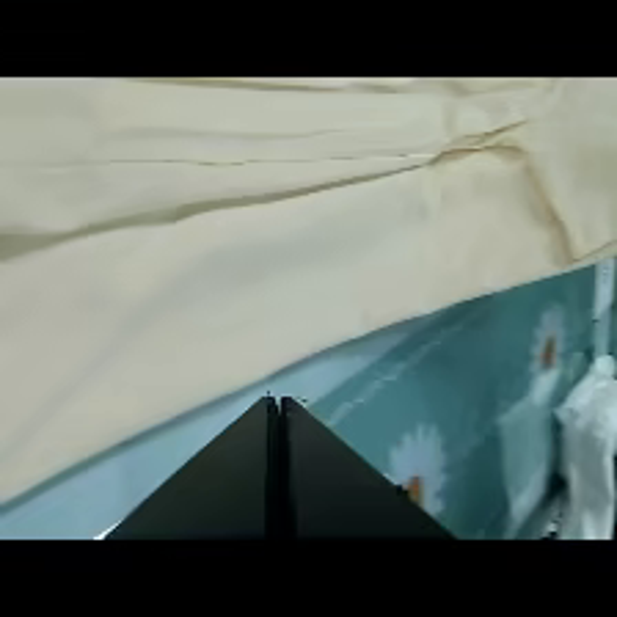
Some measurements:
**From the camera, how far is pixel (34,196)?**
23.3cm

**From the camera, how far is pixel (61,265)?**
24.4cm

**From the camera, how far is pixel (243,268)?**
32.0cm

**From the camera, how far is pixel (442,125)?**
45.3cm

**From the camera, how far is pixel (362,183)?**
39.1cm

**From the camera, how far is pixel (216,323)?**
31.0cm

